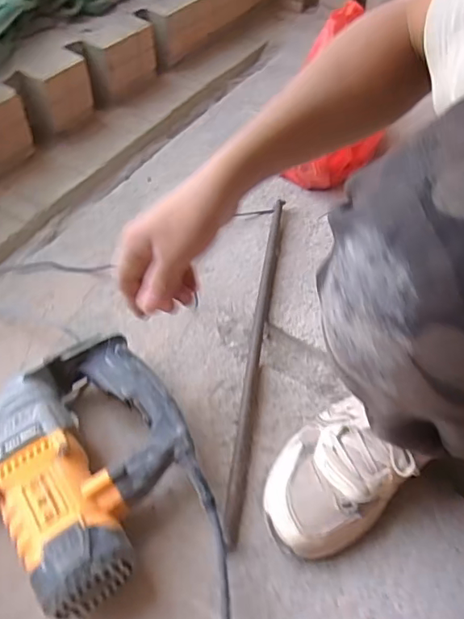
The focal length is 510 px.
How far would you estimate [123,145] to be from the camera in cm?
93.3

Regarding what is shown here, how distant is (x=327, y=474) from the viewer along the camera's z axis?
0.510 metres

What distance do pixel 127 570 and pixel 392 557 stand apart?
25.8 centimetres

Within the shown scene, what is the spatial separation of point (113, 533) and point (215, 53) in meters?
1.068

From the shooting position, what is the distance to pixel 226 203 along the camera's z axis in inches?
17.34

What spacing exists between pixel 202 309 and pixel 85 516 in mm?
311

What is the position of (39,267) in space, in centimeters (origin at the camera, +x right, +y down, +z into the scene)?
(-27.4, -6.2, 74.4)

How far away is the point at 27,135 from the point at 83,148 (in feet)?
0.320

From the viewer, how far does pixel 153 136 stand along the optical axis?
0.992 m

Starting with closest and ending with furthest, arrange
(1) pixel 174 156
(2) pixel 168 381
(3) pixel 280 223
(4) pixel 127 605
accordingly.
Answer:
(4) pixel 127 605, (2) pixel 168 381, (3) pixel 280 223, (1) pixel 174 156

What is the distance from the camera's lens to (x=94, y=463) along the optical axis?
58.0 centimetres

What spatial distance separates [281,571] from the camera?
1.686 ft

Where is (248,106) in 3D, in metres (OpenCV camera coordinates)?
(0.035, -0.434, 1.049)

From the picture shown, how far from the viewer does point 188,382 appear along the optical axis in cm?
63.5

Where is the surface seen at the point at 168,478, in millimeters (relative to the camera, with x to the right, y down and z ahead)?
(-66, 177, 556)

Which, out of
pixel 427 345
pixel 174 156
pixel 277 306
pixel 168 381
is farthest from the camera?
pixel 174 156

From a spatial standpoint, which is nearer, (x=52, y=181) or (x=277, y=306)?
(x=277, y=306)

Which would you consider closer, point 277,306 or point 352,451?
point 352,451

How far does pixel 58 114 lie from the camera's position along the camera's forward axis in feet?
3.017

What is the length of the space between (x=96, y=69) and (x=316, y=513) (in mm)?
873

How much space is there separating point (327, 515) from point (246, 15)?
3.937 feet

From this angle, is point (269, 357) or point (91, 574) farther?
point (269, 357)

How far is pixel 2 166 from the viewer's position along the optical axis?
0.857m
